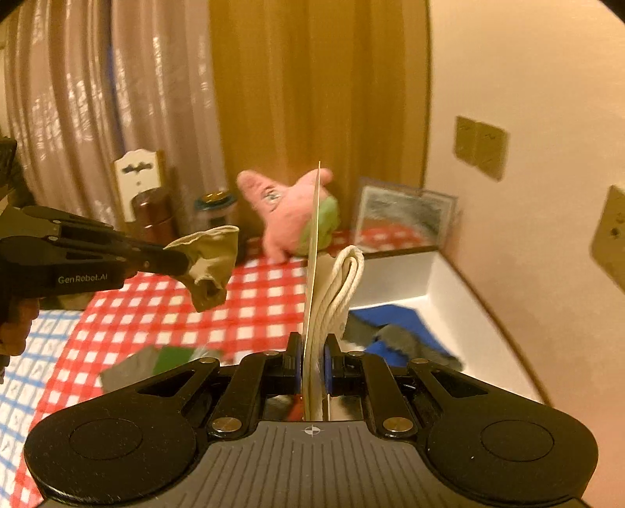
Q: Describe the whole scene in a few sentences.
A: A black gripper in the foreground holds a pale folded cloth above a table with a red and white checked cover, while another gripper on the left holds a beige cloth. A pink plush toy, dark jars and a picture frame stand toward the back, and a white bin with blue and grey cloth inside is on the right. Curtains hang behind the table, and there are plates on the plain wall to the right.
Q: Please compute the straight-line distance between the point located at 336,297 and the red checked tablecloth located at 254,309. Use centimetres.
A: Between the point located at 336,297 and the red checked tablecloth located at 254,309, the distance is 43.2 centimetres.
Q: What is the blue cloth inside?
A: The white bin
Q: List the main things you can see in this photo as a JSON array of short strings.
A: ["black grippers", "pink plush toy", "red and white checked tablecloth", "blue and white checked cloth", "curtains", "dark jars", "picture frame", "white bin", "folded cloths", "wall plates"]
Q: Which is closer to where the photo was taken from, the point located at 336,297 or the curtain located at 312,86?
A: From the camera's viewpoint, the closer of the point located at 336,297 and the curtain located at 312,86 is the point located at 336,297.
